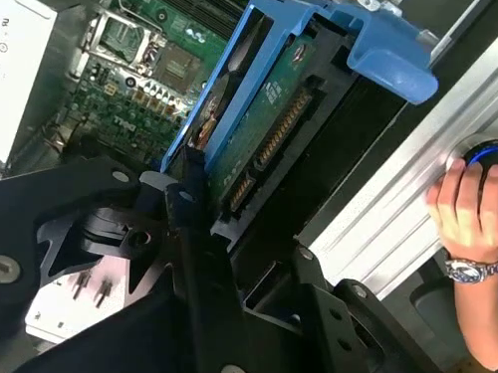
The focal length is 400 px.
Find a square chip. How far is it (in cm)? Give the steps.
Position in the image: (178, 67)
Opposite edges: (159, 58), (195, 78)
Apparent span = √((195 − 159)² + (78 − 58)²) = 41 px
Physical span ≈ 4.2 cm
Distance from the camera = focal length × physical span / apparent span = 400 × 4.2 / 41 = 41.0 cm
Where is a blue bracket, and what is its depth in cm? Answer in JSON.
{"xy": [386, 55], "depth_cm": 9.3}
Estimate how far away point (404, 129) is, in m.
0.287
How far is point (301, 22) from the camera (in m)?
0.117
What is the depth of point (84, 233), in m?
0.106
